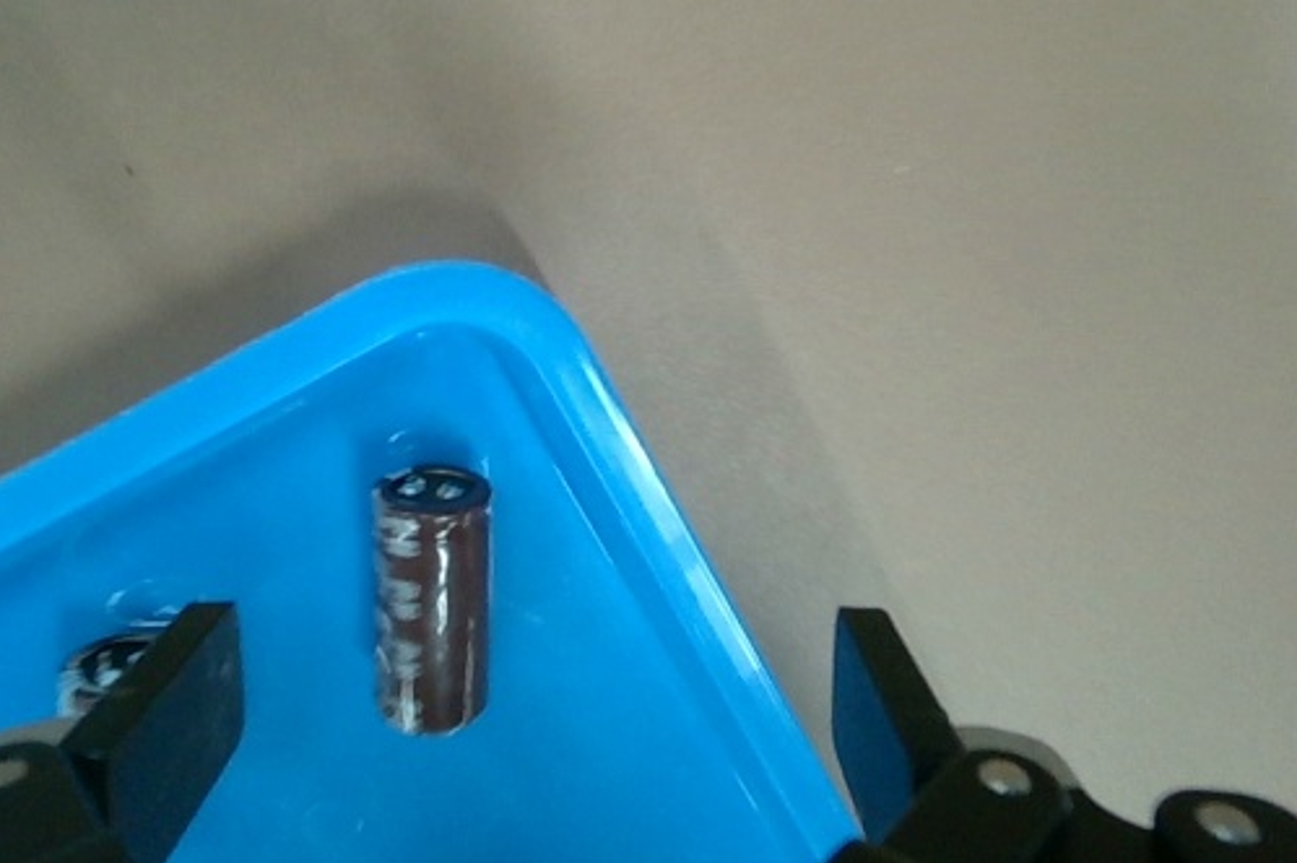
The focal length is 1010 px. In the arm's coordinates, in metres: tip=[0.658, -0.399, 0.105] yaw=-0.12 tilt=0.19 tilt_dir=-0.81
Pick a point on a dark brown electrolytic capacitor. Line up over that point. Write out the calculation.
Dark brown electrolytic capacitor: at (432, 505)
Where the gripper would land: (504, 439)
Error right in the image: about -0.019 m
Error up in the image: about -0.008 m
Image right, in the arm's axes = (cos(yaw), sin(yaw)) = (cos(-0.12), sin(-0.12)) = (0.993, -0.120)
Image up, in the arm's axes = (-sin(yaw), cos(yaw)) = (0.120, 0.993)
Move = error right * image right + error up * image up = -0.019 * (0.993, -0.120) + (-0.008) * (0.120, 0.993) = (-0.020, -0.006) m
New position = tip + move = (0.658, -0.399) + (-0.020, -0.006) = (0.638, -0.405) m
Distance to move = sqrt((-0.020)^2 + (-0.006)^2) = 0.021 m
Lined up before moving (within 0.02 m)? 0.021 >= 0.02, so no
